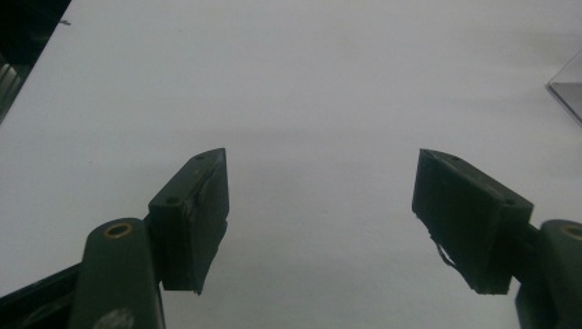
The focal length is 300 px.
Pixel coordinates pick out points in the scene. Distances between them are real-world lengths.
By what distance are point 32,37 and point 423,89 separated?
1279 millimetres

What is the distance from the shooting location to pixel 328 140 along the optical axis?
171mm

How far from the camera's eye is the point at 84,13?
21.7cm

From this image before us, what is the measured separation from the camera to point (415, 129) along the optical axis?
184 mm

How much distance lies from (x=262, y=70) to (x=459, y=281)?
165 mm

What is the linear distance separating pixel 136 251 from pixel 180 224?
0.011 metres

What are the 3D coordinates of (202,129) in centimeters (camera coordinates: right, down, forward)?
(-4.9, -2.0, 16.5)

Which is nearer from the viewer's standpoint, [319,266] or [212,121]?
[319,266]

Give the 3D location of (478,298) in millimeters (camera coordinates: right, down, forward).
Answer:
(81, 58, 128)

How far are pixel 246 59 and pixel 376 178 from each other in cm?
12.1

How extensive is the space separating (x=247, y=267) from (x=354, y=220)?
55 millimetres

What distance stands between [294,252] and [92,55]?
18.1 centimetres

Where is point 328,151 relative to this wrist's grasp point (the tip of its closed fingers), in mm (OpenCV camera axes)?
(11, -9, 55)

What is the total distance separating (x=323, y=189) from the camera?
15.1cm

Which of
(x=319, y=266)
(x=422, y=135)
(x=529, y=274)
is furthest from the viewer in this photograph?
(x=422, y=135)

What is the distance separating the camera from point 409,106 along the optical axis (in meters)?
0.197

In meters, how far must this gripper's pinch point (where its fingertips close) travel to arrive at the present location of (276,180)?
0.044

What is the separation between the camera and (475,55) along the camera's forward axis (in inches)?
9.66

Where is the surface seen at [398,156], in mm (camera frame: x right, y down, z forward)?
(61, -4, 170)

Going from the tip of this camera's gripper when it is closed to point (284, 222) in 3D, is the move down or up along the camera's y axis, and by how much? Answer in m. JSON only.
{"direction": "down", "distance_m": 0.025}

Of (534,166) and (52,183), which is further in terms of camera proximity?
(534,166)

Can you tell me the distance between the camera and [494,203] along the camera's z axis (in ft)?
0.218

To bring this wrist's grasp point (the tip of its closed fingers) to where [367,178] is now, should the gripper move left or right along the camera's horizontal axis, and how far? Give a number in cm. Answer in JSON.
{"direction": "right", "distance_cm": 3.0}

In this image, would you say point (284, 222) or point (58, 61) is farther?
point (58, 61)

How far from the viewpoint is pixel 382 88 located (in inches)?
8.08

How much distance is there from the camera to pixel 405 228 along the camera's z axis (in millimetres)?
143

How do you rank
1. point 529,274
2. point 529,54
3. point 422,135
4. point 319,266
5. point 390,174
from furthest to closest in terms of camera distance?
point 529,54
point 422,135
point 390,174
point 319,266
point 529,274
